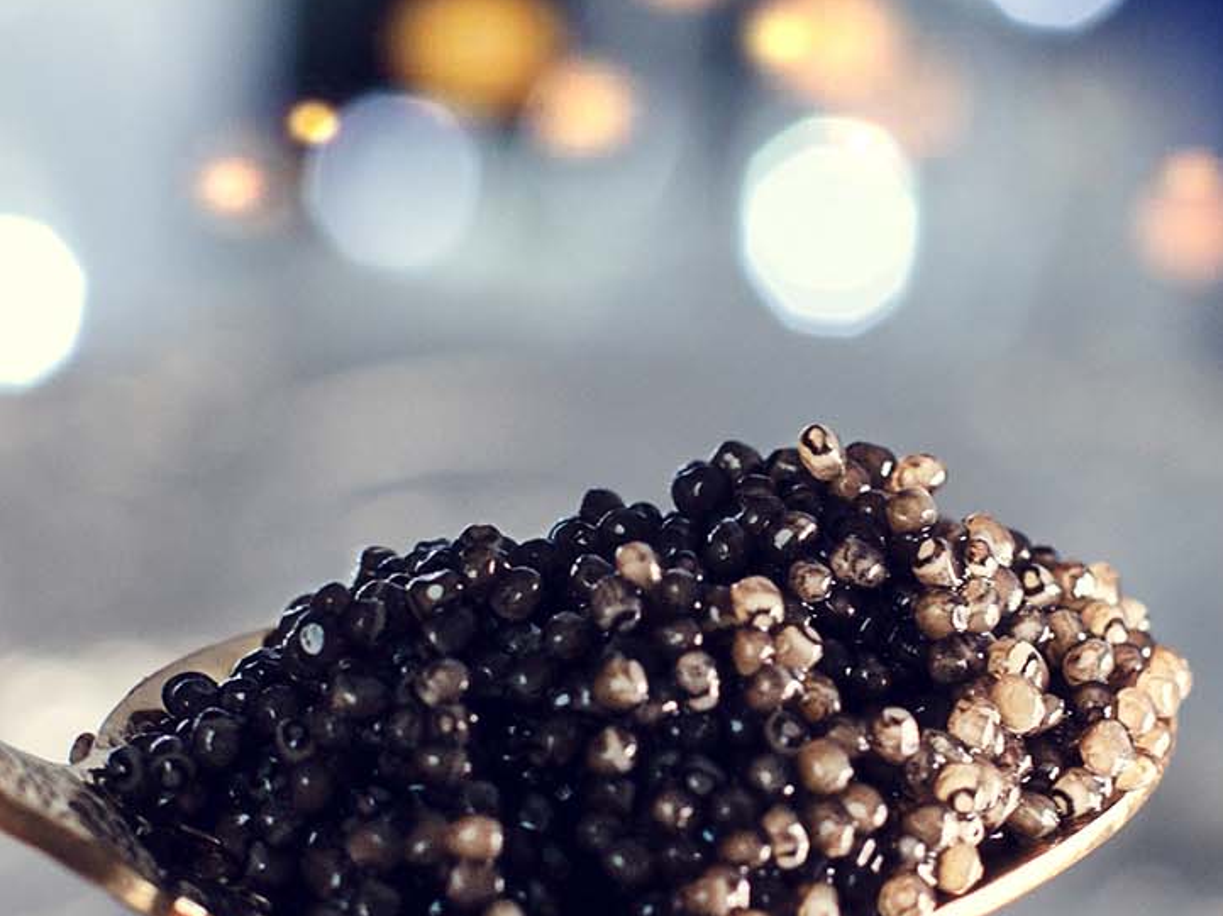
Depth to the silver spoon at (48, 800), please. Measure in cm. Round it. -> 17 cm
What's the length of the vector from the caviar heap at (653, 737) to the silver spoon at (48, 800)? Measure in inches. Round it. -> 1 in
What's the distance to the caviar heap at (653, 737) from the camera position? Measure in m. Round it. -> 0.17 m
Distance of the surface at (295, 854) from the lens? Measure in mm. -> 172 mm
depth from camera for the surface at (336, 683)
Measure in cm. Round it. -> 17 cm
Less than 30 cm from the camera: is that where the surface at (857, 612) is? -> Yes
